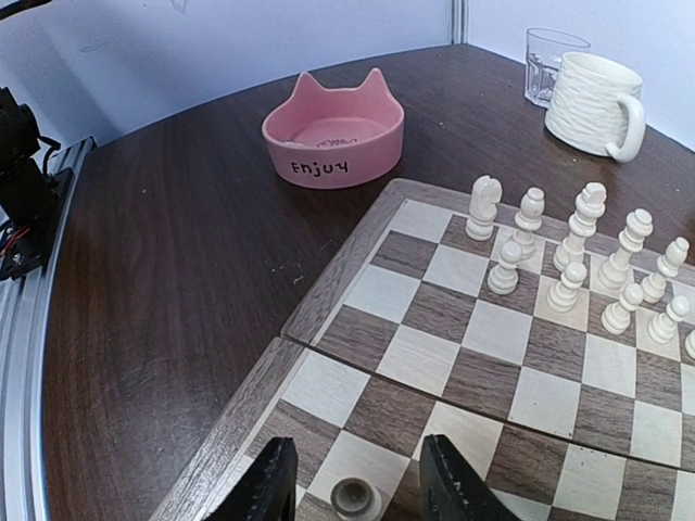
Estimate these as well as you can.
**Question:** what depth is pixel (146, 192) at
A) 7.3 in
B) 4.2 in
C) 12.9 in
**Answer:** C)

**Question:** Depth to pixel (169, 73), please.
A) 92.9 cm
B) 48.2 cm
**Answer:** B)

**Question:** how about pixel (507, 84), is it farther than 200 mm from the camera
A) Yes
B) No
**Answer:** A)

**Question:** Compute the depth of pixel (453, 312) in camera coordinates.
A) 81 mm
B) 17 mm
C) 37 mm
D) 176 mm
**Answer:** D)

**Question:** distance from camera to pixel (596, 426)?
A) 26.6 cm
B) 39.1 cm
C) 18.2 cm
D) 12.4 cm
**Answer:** D)

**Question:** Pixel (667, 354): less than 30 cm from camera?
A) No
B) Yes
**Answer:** B)

